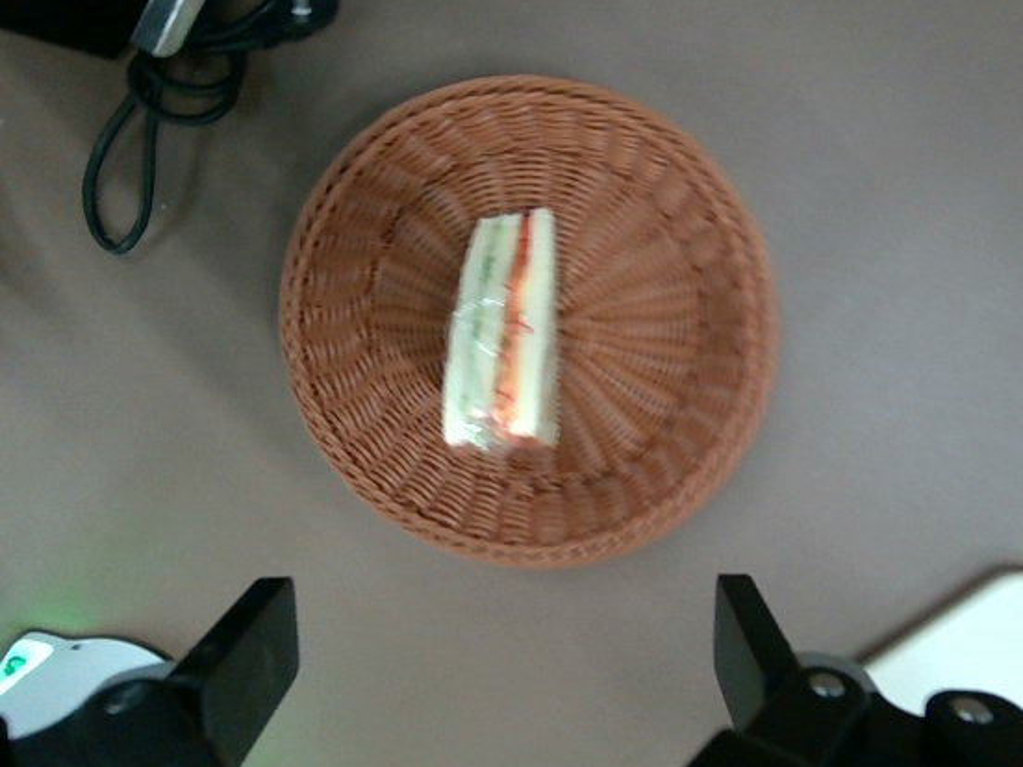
(1) Can you estimate how wide the round reddish-brown wicker basket actually is?
Solution: 290 mm
(2) What distance separates the round reddish-brown wicker basket from the camera?
Solution: 446 mm
